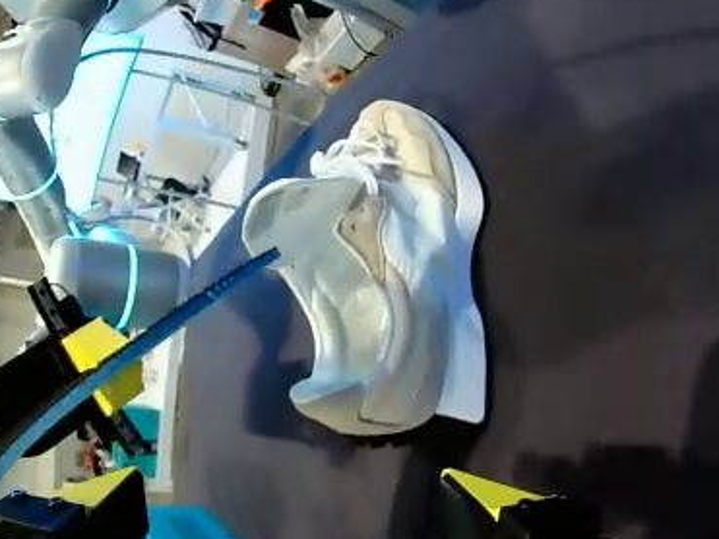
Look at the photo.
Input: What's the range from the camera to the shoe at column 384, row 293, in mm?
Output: About 234 millimetres.
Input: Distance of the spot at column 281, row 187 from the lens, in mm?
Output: About 226 millimetres.
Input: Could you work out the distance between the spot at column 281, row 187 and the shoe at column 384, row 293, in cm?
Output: About 8 centimetres.
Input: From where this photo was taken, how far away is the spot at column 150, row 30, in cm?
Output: About 244 centimetres.
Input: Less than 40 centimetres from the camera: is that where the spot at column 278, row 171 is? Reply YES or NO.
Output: NO.
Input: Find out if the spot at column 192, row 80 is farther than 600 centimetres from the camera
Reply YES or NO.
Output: NO.
